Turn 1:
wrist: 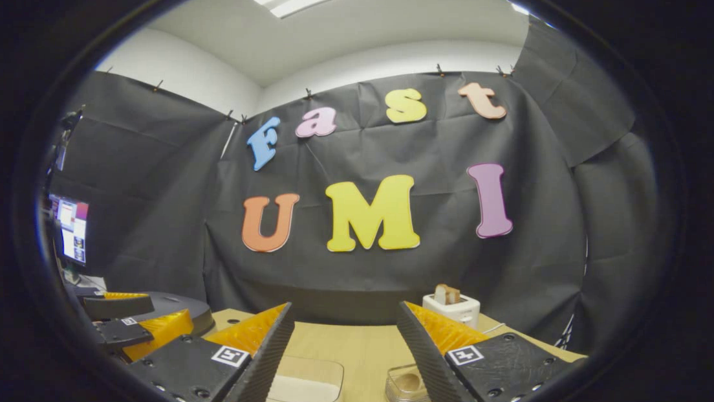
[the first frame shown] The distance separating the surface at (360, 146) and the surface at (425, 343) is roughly 35.3 inches.
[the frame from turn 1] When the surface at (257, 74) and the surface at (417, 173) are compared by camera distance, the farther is the surface at (257, 74).
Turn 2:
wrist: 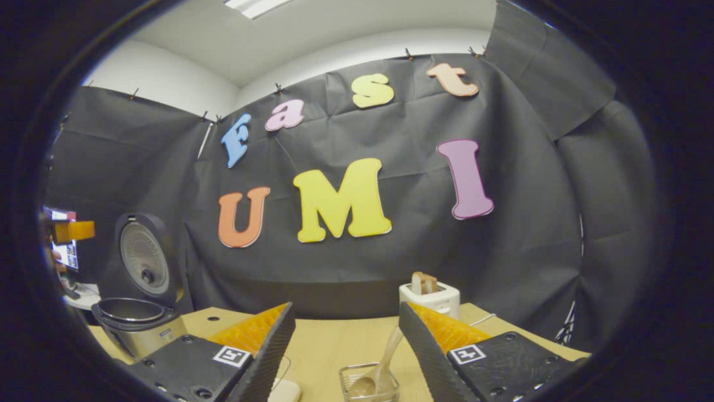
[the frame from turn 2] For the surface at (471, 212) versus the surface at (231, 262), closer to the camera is the surface at (471, 212).
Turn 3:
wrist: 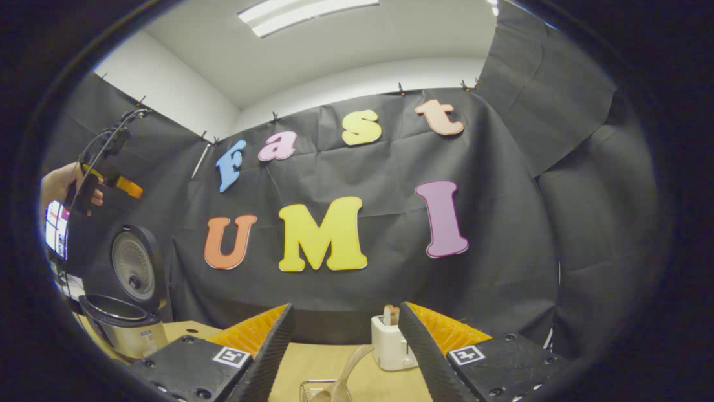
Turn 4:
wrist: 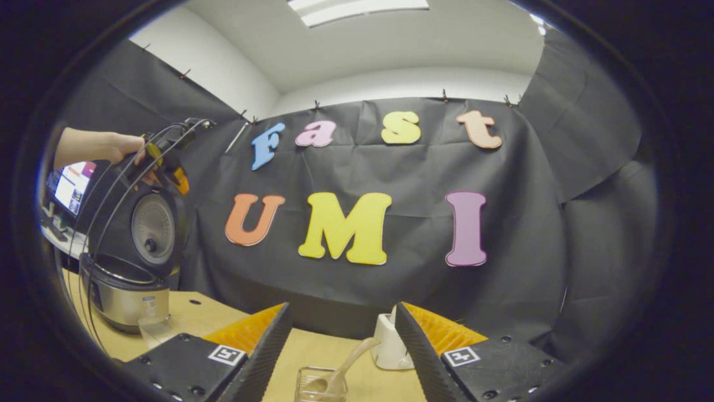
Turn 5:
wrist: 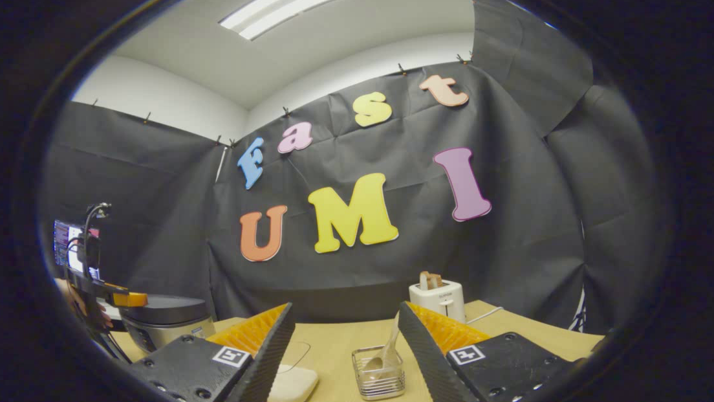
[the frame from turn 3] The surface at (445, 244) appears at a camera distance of 25.7 inches.
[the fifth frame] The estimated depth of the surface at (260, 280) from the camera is 35.3 inches.
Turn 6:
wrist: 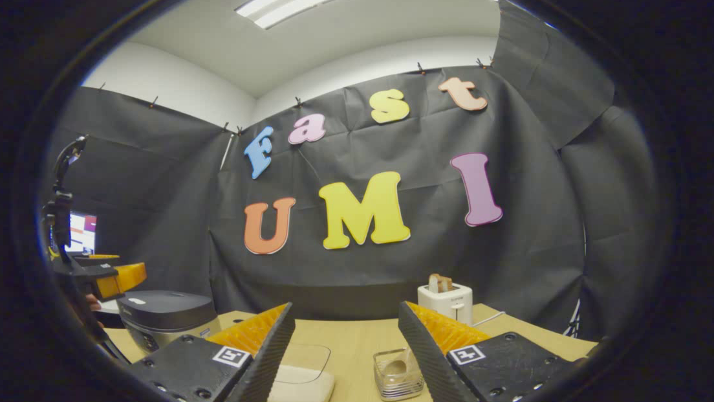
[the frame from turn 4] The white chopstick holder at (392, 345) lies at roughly 14.8 inches from the camera.
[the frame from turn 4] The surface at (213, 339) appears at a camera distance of 2.6 inches.
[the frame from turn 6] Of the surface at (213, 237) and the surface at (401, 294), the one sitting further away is the surface at (213, 237).
